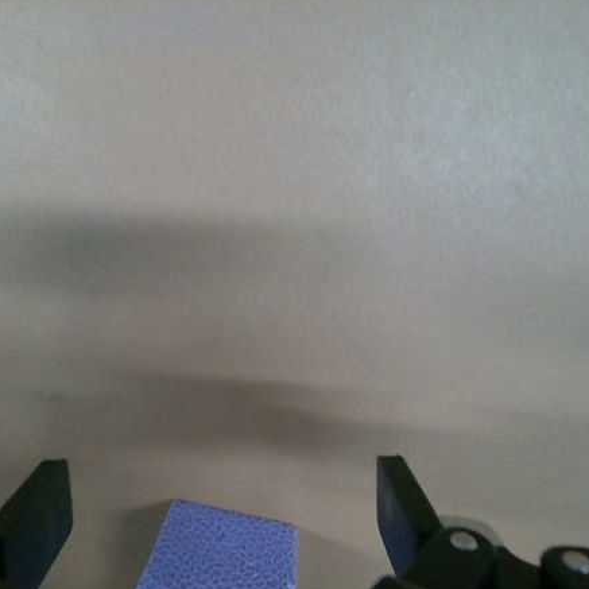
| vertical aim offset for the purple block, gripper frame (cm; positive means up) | -6.3 |
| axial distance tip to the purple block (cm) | 4.8 |
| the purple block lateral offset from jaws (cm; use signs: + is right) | -0.9 |
